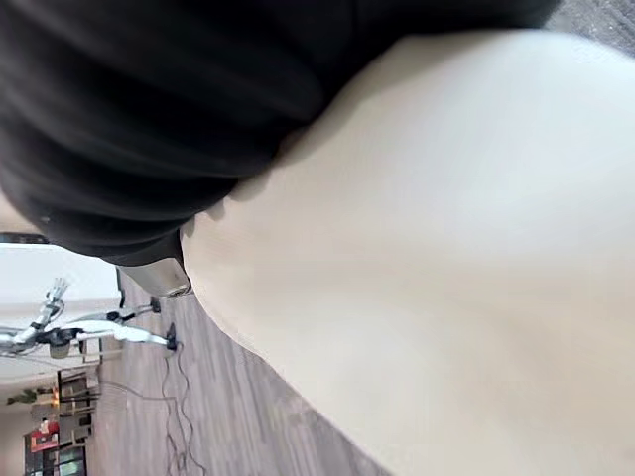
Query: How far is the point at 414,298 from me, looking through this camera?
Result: Approximately 7.5 cm.
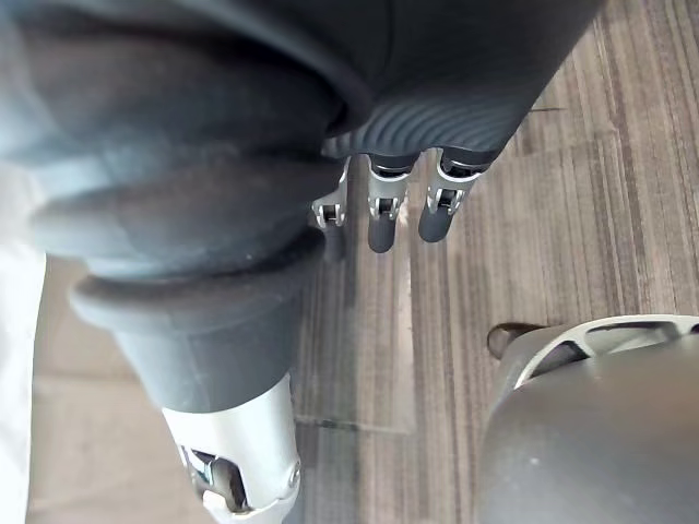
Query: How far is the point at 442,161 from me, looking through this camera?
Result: Approximately 12.9 cm.
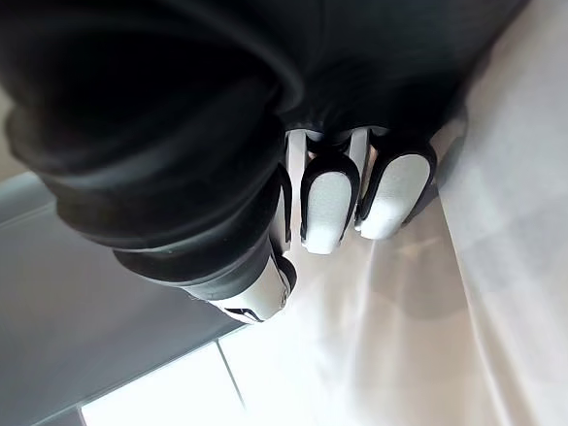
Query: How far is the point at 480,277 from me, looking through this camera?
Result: Approximately 10.1 cm.
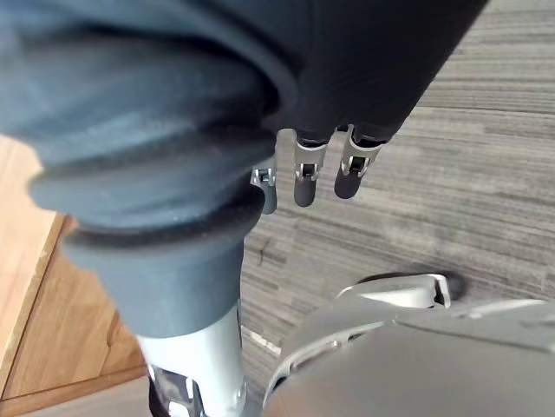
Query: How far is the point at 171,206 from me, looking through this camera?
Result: Approximately 5.4 cm.
